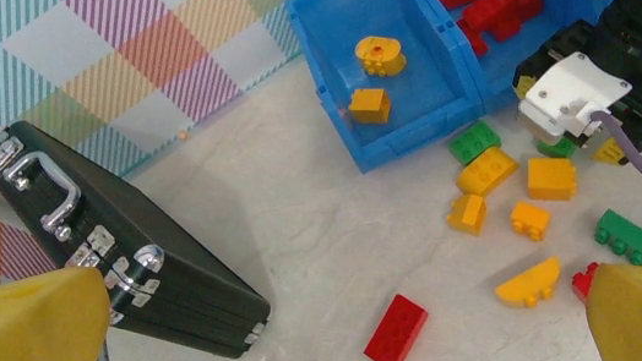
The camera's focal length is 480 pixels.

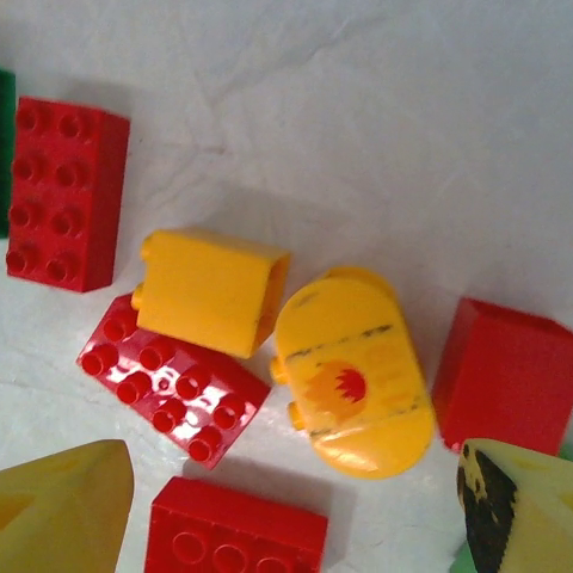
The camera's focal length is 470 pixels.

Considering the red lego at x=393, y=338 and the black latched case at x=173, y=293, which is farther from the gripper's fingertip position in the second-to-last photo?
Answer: the red lego
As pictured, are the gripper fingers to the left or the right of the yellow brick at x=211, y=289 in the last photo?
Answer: right
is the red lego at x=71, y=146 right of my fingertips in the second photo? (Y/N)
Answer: N
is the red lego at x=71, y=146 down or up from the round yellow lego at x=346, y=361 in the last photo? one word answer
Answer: up
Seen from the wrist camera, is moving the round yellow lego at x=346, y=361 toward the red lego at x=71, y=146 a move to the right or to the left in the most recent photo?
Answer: left
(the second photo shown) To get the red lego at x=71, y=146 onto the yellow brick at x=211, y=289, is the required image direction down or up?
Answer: down
